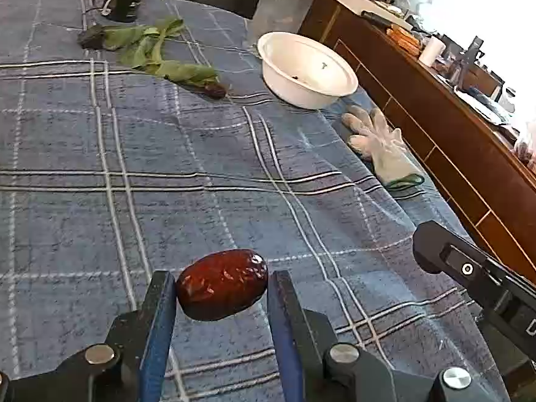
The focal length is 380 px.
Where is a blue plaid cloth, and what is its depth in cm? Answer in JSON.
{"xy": [101, 163], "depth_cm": 28.6}
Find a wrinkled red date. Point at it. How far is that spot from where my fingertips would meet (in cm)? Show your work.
Where the fingertips would meet: pixel (221, 281), depth ≈ 13.1 cm
Wrinkled red date: pixel (222, 284), depth ≈ 11.4 cm
Ahead = object depth - fingertip depth = 11.4 - 13.1 = -1.7 cm
Right of the fingertips ≈ 0.0 cm
Down from the fingertips ≈ -0.4 cm
Distance = sqrt(ahead^2 + right^2 + down^2) = sqrt((-1.7)^2 + 0.0^2 + (-0.4)^2) = 1.7 cm
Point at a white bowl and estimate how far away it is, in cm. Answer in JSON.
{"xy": [306, 71], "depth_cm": 54.7}
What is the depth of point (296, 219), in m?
0.325
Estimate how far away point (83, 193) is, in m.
0.259
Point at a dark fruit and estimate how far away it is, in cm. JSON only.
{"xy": [218, 91], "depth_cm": 42.8}
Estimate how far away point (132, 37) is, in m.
0.451
